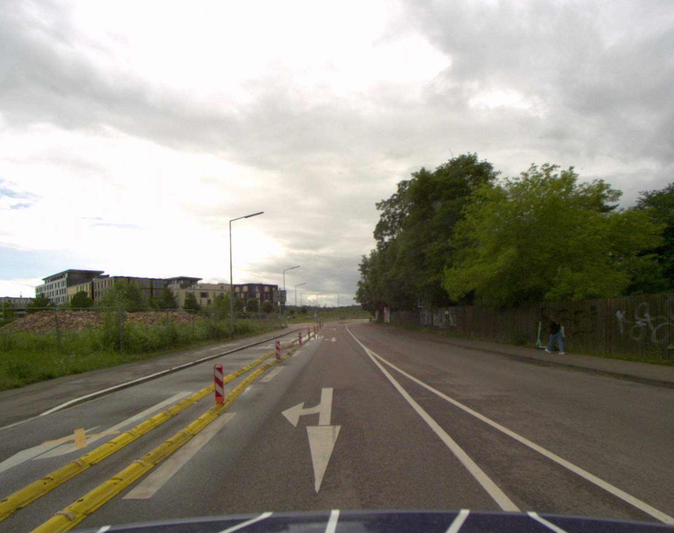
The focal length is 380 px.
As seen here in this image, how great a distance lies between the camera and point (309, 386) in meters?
8.81

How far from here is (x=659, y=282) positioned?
144ft

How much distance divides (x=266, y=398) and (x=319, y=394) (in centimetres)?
115

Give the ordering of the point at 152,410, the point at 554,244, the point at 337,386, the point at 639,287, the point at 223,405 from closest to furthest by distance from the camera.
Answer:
the point at 223,405 < the point at 152,410 < the point at 337,386 < the point at 554,244 < the point at 639,287

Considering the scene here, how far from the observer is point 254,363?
1380 centimetres

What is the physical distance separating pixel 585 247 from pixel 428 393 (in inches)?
466

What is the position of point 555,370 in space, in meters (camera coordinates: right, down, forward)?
(6.89, 3.29, 11.77)

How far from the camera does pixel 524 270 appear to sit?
1844cm

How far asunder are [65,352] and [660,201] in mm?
72645

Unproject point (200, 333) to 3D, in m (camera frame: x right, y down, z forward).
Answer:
(-8.00, 3.96, 22.00)

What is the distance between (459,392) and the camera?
803cm

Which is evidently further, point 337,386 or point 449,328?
point 449,328

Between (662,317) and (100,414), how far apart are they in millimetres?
14590

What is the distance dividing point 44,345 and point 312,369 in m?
11.9

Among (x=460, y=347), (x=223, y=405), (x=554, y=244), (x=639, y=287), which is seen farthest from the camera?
(x=639, y=287)

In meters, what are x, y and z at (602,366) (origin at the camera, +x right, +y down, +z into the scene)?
(8.08, 3.06, 11.36)

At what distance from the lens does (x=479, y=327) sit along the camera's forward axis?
74.6 feet

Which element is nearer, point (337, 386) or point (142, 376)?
point (337, 386)

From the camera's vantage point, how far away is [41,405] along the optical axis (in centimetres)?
724

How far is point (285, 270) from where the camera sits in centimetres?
5607

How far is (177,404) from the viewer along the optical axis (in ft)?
24.0

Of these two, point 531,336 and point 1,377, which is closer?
point 1,377

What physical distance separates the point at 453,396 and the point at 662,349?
26.0 ft
